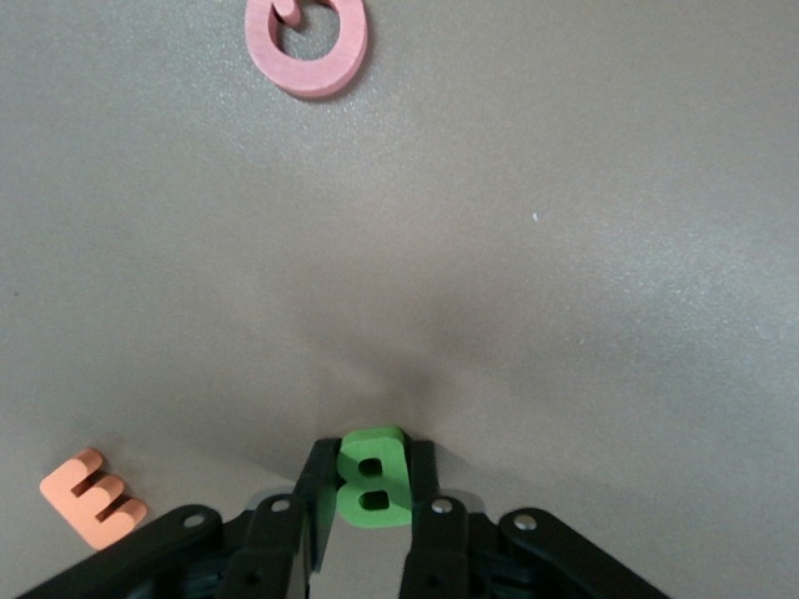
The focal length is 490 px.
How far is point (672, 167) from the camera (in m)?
0.135
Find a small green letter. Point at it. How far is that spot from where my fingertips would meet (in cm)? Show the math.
Where the fingertips would meet: pixel (373, 487), depth ≈ 16.4 cm
Small green letter: pixel (376, 493), depth ≈ 15.6 cm
Forward = object depth - fingertip depth = 15.6 - 16.4 = -0.8 cm
Right of the fingertips ≈ 0.2 cm
Down from the fingertips ≈ -0.1 cm
Straight-line distance = sqrt(forward^2 + right^2 + down^2) = sqrt((-0.8)^2 + 0.2^2 + (-0.1)^2) = 0.8 cm
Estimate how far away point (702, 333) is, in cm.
14.4
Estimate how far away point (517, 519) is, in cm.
11.1
